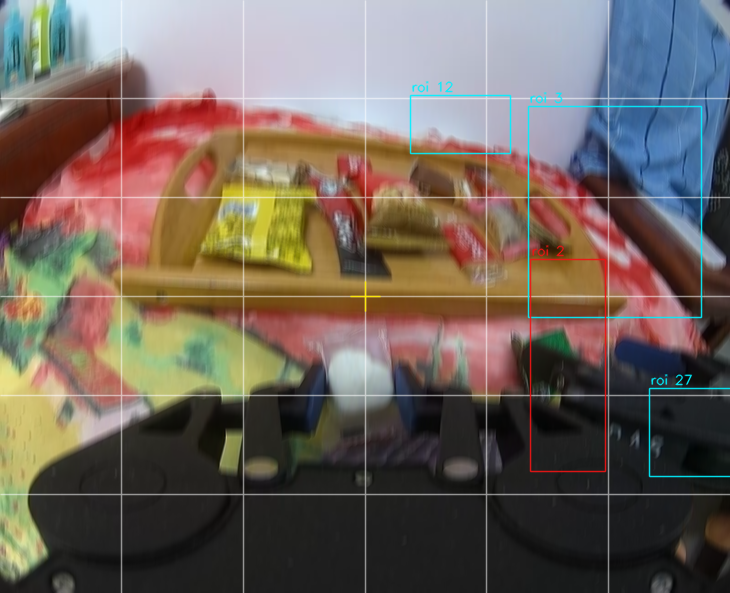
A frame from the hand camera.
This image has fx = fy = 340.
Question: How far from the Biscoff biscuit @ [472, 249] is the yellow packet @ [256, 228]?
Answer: About 0.158 meters

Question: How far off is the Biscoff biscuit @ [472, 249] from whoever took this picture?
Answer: About 0.251 meters

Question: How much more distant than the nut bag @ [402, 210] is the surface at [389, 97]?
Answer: About 0.344 meters

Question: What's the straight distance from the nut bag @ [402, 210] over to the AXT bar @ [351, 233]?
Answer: About 0.038 meters

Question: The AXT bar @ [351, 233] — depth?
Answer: About 0.227 meters

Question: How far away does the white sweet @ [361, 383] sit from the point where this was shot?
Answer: About 0.140 meters

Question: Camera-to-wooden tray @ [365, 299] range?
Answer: About 0.188 meters

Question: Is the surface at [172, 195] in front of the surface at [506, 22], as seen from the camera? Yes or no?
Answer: Yes

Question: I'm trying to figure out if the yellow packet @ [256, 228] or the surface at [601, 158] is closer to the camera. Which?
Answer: The yellow packet @ [256, 228]

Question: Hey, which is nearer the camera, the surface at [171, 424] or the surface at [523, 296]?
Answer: The surface at [171, 424]

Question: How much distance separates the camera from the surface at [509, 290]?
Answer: About 0.206 meters

